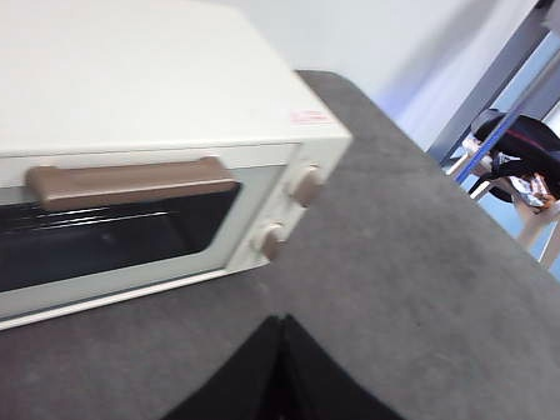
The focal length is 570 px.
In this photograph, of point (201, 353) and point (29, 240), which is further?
point (201, 353)

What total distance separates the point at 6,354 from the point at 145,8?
312mm

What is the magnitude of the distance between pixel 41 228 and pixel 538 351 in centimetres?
66.0

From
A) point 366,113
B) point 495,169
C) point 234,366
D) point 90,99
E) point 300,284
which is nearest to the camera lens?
point 234,366

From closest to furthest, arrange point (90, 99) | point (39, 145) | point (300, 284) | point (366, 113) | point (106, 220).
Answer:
point (39, 145) < point (90, 99) < point (106, 220) < point (300, 284) < point (366, 113)

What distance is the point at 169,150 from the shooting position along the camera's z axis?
1.234ft

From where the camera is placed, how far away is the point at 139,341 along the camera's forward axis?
502mm

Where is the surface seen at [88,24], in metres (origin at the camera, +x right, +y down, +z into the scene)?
(-0.148, -0.143, 0.441)

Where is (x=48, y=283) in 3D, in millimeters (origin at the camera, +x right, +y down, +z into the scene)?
(-172, 54, 421)

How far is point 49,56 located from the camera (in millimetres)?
388

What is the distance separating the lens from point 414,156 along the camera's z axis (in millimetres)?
1045

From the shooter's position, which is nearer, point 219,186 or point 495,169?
point 219,186

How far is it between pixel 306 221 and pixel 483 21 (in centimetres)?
90.1

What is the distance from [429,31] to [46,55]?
3.399 ft

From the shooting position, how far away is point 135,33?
1.522ft

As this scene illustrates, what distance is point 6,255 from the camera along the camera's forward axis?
0.375 meters

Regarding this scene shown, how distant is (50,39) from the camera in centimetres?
40.4

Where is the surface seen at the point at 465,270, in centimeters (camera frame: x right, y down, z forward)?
(27.2, 8.9, 83.2)

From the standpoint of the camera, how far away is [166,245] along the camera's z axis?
1.555 feet

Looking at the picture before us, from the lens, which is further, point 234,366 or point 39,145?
point 39,145

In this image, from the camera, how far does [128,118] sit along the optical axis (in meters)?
0.376

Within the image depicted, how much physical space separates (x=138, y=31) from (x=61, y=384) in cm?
28.9

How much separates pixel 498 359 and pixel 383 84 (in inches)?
29.52
